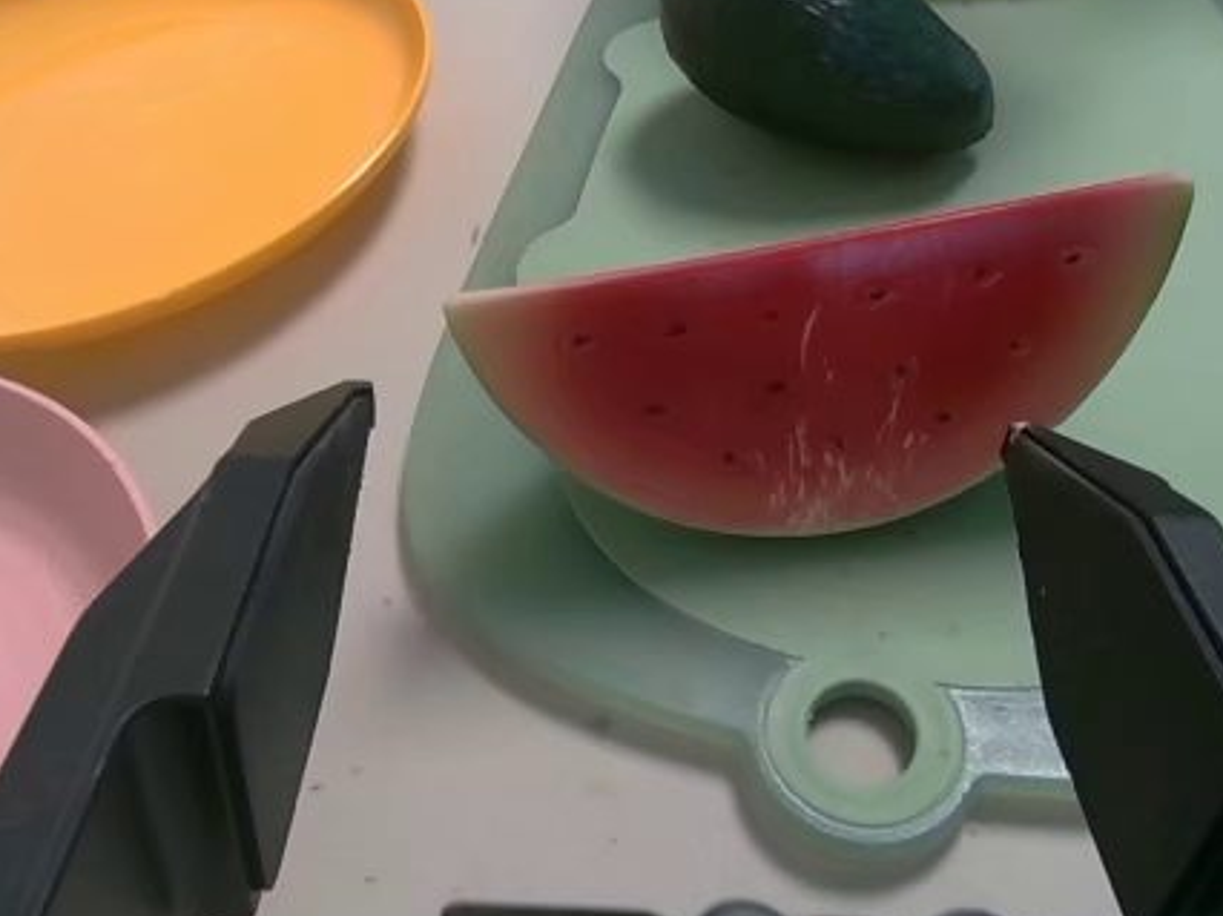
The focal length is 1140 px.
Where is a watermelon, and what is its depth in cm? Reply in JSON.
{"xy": [822, 380], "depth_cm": 18.1}
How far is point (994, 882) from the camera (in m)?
0.168
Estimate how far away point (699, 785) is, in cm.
18.0
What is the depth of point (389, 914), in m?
0.174
